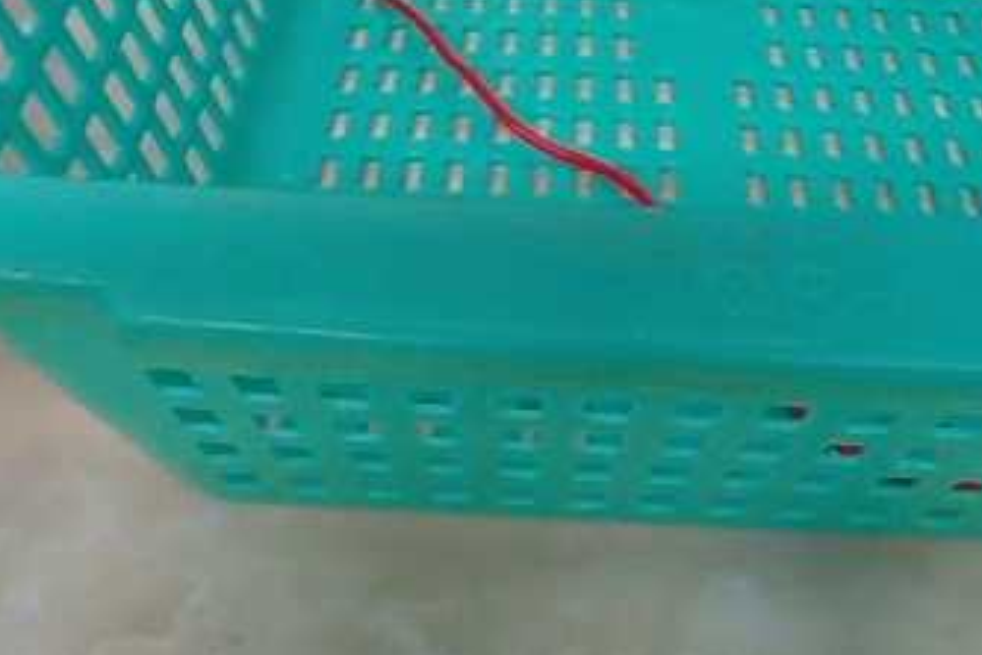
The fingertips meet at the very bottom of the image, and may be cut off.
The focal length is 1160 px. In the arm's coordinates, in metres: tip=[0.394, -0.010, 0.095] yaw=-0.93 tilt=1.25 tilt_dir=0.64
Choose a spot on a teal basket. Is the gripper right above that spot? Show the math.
Teal basket: pixel (600, 269)
Spot straight below the gripper: below the image
Offset right in the image ≈ 0.007 m
Offset up in the image ≈ 0.023 m
Image right, in the arm's axes = (cos(yaw), sin(yaw)) = (cos(-0.93), sin(-0.93)) = (0.598, -0.802)
Image up, in the arm's axes = (-sin(yaw), cos(yaw)) = (0.802, 0.598)
Move = offset right × image right + offset up × image up = 0.007 × (0.598, -0.802) + 0.023 × (0.802, 0.598) = (0.023, 0.008) m
Target = tip + move = (0.394, -0.010) + (0.023, 0.008) = (0.417, -0.002) m
Length of the move = √(0.023² + 0.008²) = 0.024 m
Lined up (within 0.02 m)? 0.024 ≥ 0.02, so no
